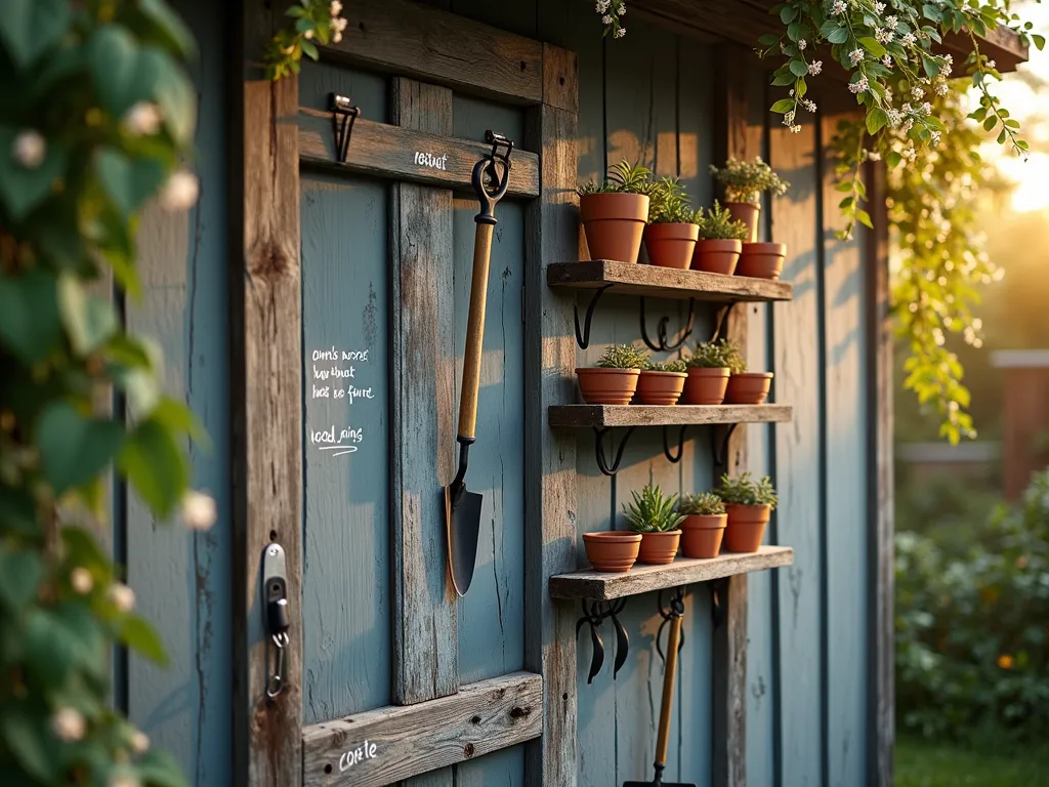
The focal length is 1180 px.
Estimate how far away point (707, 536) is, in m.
2.881
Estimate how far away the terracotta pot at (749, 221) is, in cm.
307.4
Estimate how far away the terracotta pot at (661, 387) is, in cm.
270.9
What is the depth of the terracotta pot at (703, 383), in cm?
289.6
